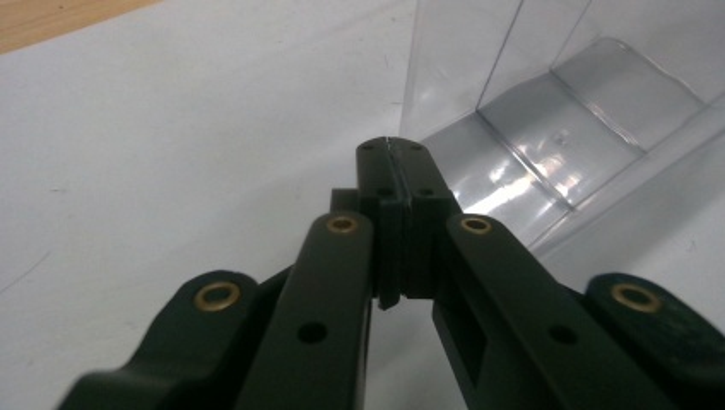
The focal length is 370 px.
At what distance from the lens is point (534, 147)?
143 mm

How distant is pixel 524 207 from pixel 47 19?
244 millimetres

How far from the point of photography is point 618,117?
0.493 feet

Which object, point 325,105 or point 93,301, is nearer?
point 93,301

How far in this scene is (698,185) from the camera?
0.137m

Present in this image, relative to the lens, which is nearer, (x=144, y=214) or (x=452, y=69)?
(x=144, y=214)

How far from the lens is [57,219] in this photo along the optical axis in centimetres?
12.6

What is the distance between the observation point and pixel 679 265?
123 mm

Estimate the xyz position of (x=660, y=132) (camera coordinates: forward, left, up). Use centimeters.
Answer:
(14.7, -11.9, 2.9)

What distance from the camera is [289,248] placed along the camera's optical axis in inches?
4.84

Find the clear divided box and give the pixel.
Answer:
(554, 111)

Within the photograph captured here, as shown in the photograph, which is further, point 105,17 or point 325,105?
point 105,17

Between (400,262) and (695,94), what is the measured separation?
0.160 metres

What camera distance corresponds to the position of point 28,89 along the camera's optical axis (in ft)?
0.494

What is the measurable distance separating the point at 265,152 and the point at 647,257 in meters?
0.139

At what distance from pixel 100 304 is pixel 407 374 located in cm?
9.6

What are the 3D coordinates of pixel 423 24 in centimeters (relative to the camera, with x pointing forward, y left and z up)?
(17.2, -2.8, 8.4)

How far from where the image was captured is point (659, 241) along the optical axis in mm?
127
